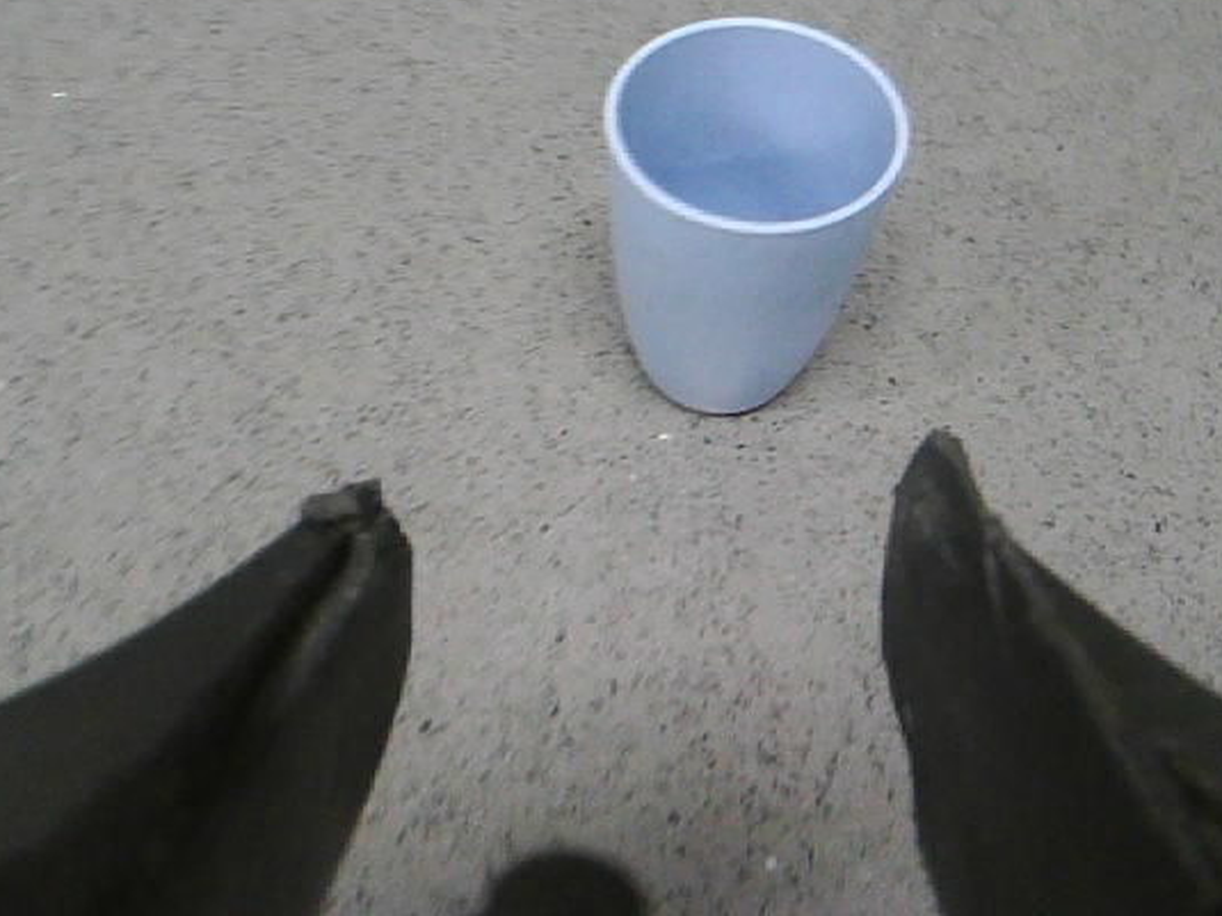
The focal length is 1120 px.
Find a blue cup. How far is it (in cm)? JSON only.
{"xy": [754, 133], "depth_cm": 33.4}
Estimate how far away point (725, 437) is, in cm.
35.3
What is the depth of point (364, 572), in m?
0.097
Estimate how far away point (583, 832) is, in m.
0.283
